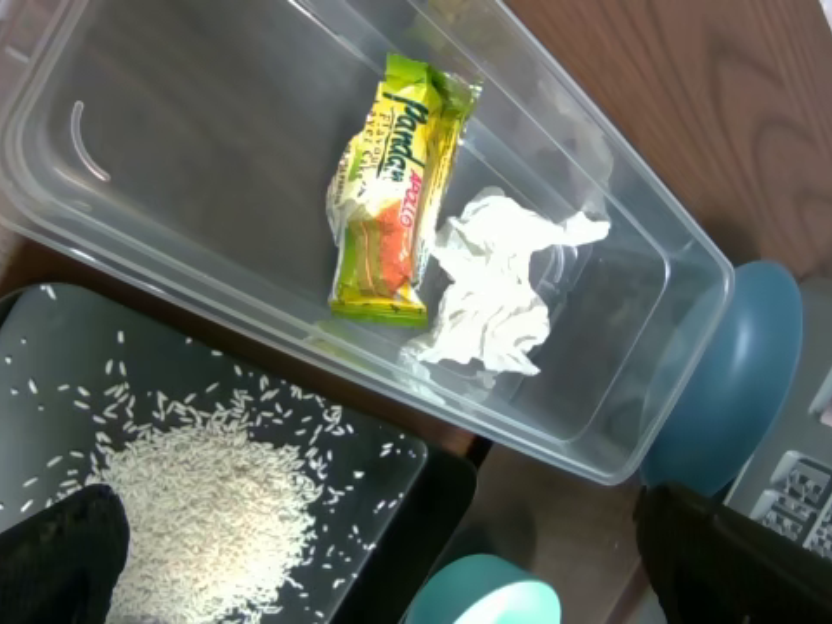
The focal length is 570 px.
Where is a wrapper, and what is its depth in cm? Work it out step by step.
Position in the image: (399, 207)
Edges: (333, 178), (440, 200)
Size in the image = sqrt((440 - 333)^2 + (200 - 178)^2) = 109 px
True size: about 5.1 cm
Distance = focal length * true size / size in the image = 570 * 5.1 / 109 = 26.7 cm
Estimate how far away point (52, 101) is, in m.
0.215
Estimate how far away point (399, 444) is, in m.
0.350
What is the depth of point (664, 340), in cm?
30.6
